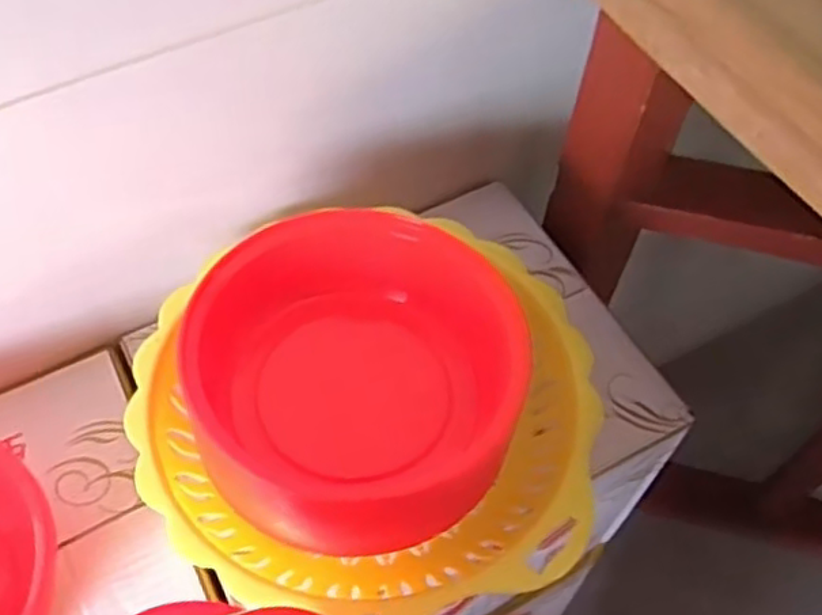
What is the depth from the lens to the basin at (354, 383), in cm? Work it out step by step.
Edges: (180, 381), (531, 381)
Actual size parallel to the image plane ≈ 18.2 cm
Apparent size = 531 − 180 = 351 px
Focal length ≈ 830 px
Depth = focal length × actual size ÷ apparent size = 830 × 18.2 ÷ 351 = 43.0 cm
